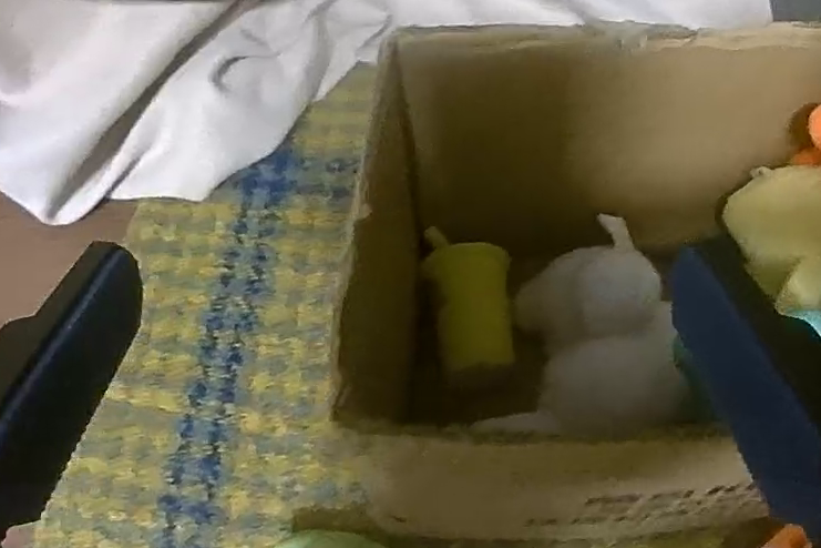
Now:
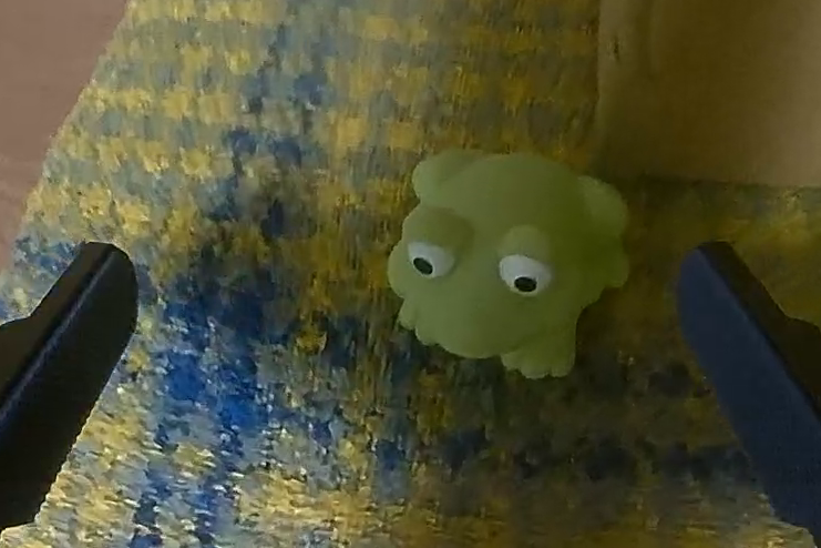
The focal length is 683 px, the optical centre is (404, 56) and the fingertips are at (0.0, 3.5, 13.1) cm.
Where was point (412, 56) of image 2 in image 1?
[276, 445]
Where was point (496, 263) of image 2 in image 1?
out of view
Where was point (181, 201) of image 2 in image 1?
[137, 542]
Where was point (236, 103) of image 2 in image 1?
[164, 476]
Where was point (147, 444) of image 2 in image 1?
out of view
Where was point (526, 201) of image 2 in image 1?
out of view
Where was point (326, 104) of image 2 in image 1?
[222, 480]
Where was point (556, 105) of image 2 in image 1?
[368, 486]
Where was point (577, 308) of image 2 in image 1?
out of view
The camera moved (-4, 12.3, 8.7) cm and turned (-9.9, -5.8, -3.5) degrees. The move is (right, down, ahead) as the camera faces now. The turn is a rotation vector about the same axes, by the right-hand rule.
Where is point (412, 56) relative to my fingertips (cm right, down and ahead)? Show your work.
Same point in image 1: (276, 445)
Lens distortion: too large to triangulate
Depth ≈ 21.1 cm
Right of the camera = (x − centre x) × depth ÷ focal length = (412 − 404) × 21.1 ÷ 683 = 0.2 cm
Down from the camera = (y − centre y) × depth ÷ focal length = (56 − 56) × 21.1 ÷ 683 = 0.0 cm
From the fingertips = (right, down, depth) − fingertips = (0.2, 0.0, 21.1) − (0.0, 3.5, 13.1) = (0.2, -3.5, 8.0) cm
Between the fingers? no
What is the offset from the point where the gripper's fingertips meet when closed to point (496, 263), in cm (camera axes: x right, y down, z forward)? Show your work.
Same point in image 1: out of view, so can't triangulate
Depth ≈ 11.9 cm
Right of the camera = (x − centre x) × depth ÷ focal length = (496 − 404) × 11.9 ÷ 683 = 1.6 cm
Down from the camera = (y − centre y) × depth ÷ focal length = (263 − 56) × 11.9 ÷ 683 = 3.6 cm
From the fingertips = (right, down, depth) − fingertips = (1.6, 3.6, 11.9) − (0.0, 3.5, 13.1) = (1.6, 0.1, -1.2) cm
Between the fingers? yes
